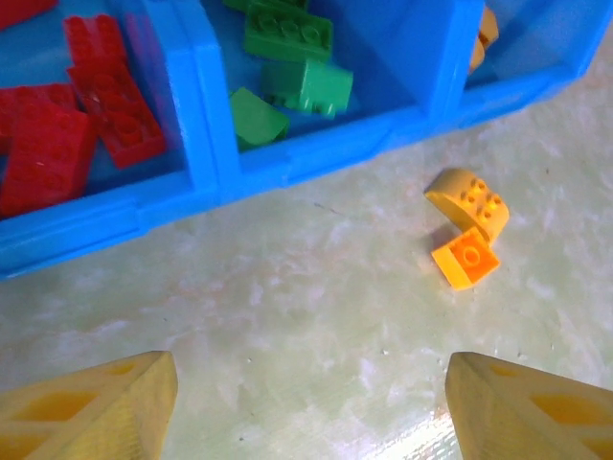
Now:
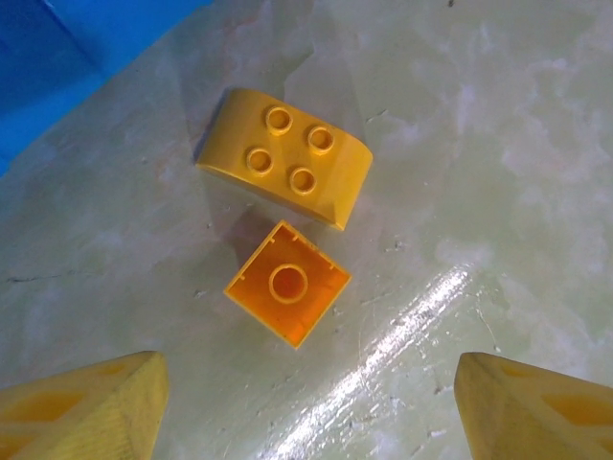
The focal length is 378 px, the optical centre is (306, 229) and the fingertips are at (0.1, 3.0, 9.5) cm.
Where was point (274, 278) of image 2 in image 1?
[465, 251]
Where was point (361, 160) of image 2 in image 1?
[506, 219]
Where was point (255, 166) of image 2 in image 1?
[469, 199]
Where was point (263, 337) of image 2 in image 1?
[437, 288]
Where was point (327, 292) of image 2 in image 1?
[488, 266]
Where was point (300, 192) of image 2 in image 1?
[484, 218]
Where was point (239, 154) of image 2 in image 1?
[459, 193]
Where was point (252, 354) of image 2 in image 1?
[430, 295]
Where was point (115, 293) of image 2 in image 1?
[374, 236]
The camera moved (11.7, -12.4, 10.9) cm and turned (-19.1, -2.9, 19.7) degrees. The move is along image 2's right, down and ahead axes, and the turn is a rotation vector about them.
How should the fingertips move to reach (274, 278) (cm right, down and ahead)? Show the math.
In image 1: (465, 251)
Lens distortion: small
Corrected for the turn = (465, 251) rotated by (19.1, 2.9, -19.7) degrees = (474, 59)
Parallax in y = 59 - 278 = -219 px
Pixels from centre = 59 - 229 = -170 px
Depth = (focal length * move down - pixels from centre * move ahead) / parallax = (378 * (-12.4) - (-170) * 10.9) / (-219) = (-4687.2 - (-1853)) / (-219) = -2834.2 / (-219) = 12.9 cm
Right of the camera = (x - centre x) * depth / focal length = (274 - 306) * 12.9 / 378 = -1.1 cm
Down from the camera = (y - centre y) * depth / focal length = (278 - 229) * 12.9 / 378 = 1.7 cm
Offset = (right, down, depth) - fingertips = (-1.1, 1.7, 12.9) - (0.1, 3.0, 9.5) = (-1.2, -1.3, 3.4) cm
Would closing now pinch that exact spot? no
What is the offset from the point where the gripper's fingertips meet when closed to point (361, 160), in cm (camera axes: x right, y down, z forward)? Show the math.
In image 1: (506, 219)
Lens distortion: small
Corrected for the turn = (506, 219) rotated by (19.1, 2.9, -19.7) degrees = (513, 4)
Parallax in y = 4 - 160 = -156 px
Pixels from centre = 4 - 229 = -225 px
Depth = (focal length * move down - pixels from centre * move ahead) / parallax = (378 * (-12.4) - (-225) * 10.9) / (-156) = (-4687.2 - (-2452.5)) / (-156) = -2234.7 / (-156) = 14.3 cm
Right of the camera = (x - centre x) * depth / focal length = (361 - 306) * 14.3 / 378 = 2.1 cm
Down from the camera = (y - centre y) * depth / focal length = (160 - 229) * 14.3 / 378 = -2.6 cm
Offset = (right, down, depth) - fingertips = (2.1, -2.6, 14.3) - (0.1, 3.0, 9.5) = (2.0, -5.6, 4.8) cm
Would closing now pinch that exact spot? no
